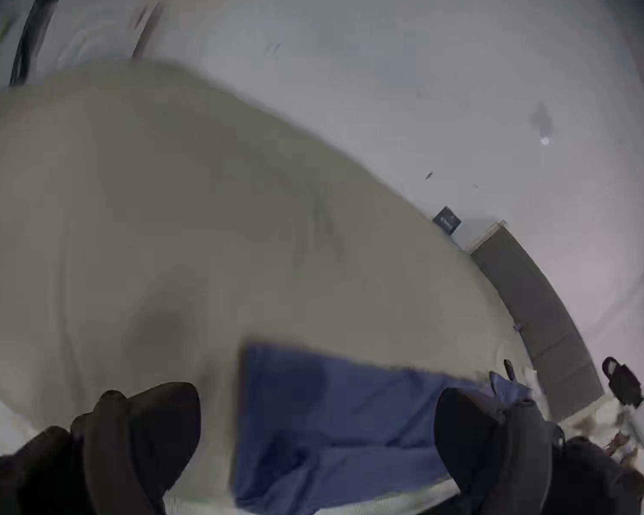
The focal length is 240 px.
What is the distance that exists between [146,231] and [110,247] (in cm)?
4.2

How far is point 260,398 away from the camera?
6.49 inches

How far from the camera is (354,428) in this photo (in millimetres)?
190

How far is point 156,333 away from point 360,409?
0.649 feet

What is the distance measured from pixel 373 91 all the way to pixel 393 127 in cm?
19.4

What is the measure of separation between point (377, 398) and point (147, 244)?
27.9 cm

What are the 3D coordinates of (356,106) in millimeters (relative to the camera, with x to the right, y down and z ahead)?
(153, -690, 975)

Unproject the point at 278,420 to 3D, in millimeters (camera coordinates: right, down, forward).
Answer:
(-34, 126, 160)

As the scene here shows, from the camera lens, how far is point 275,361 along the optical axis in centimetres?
19.5

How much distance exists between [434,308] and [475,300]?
1.427 ft

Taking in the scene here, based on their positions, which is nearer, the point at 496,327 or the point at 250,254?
the point at 250,254

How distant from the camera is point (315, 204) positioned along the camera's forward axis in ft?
1.449

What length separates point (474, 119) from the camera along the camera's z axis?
38.02 inches

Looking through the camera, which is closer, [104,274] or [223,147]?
[104,274]

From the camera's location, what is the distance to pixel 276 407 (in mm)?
167

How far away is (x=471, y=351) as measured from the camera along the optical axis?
1.528 feet

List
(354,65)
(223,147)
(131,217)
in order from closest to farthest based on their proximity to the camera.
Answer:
(131,217) < (223,147) < (354,65)

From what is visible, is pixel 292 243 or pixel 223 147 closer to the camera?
pixel 292 243

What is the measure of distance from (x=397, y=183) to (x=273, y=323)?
1179 millimetres

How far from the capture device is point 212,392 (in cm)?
14.7

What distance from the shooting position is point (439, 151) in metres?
1.096

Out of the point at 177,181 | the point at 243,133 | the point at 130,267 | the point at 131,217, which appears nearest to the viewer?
the point at 130,267

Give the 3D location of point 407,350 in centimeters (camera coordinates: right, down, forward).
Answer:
(12.2, 13.0, 31.7)
